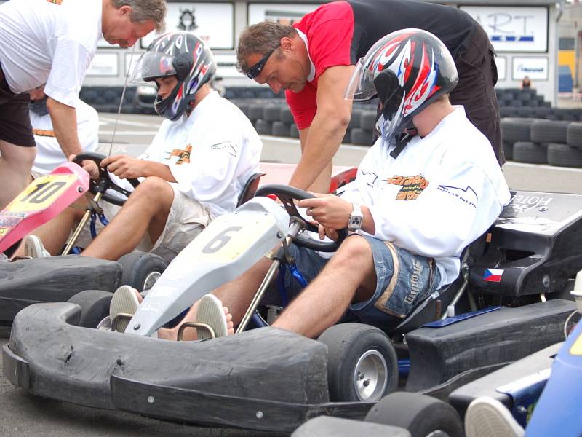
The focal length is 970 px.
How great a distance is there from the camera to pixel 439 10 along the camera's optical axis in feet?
14.0

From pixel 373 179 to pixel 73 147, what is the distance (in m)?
1.83

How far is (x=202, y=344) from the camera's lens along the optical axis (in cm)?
255

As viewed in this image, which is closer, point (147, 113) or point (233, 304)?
point (233, 304)

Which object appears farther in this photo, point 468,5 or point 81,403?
point 468,5

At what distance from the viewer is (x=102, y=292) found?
10.6 feet

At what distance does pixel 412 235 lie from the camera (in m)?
2.99

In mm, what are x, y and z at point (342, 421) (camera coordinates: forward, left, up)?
(2164, -115, -453)

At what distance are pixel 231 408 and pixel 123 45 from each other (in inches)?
117

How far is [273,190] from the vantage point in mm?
3102

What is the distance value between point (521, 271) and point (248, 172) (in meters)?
1.76

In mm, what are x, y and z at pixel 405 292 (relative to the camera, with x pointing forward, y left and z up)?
(2984, -354, -228)

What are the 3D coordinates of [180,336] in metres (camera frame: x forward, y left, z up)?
(2.85, 0.33, -0.35)

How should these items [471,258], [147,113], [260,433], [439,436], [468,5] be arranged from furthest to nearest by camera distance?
[468,5], [147,113], [471,258], [260,433], [439,436]

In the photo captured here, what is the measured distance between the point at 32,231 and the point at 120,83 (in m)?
20.9

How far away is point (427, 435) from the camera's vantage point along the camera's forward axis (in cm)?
222

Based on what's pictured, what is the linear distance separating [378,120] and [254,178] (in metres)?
1.36

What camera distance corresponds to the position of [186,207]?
4.36 m

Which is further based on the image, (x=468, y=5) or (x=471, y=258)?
(x=468, y=5)

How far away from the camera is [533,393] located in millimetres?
2256

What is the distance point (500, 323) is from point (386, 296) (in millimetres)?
366

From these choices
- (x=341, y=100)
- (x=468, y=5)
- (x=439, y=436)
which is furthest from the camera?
(x=468, y=5)

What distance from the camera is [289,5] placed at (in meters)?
25.9
